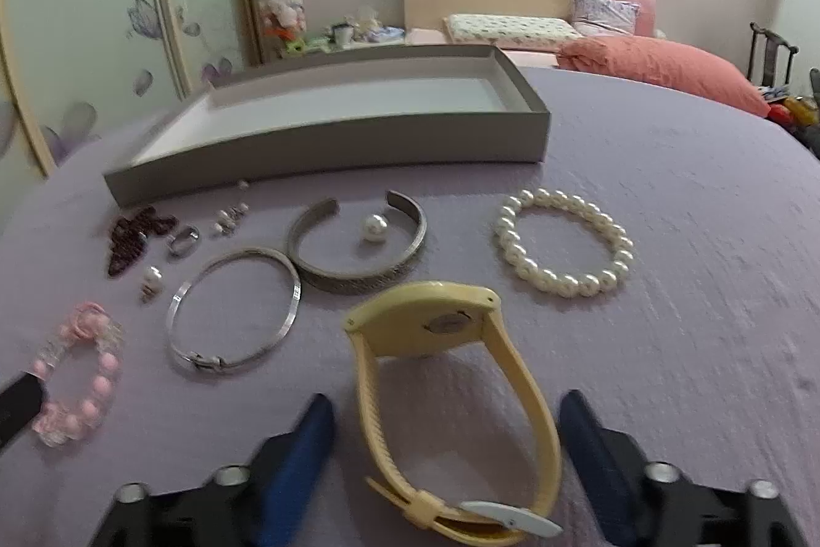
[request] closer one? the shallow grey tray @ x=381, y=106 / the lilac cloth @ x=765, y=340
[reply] the lilac cloth
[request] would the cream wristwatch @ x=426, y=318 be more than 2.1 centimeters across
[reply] yes
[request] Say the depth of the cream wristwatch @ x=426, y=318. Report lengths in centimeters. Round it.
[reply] around 11 centimeters
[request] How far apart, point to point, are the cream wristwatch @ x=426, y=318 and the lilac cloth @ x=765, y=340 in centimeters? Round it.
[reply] around 16 centimeters
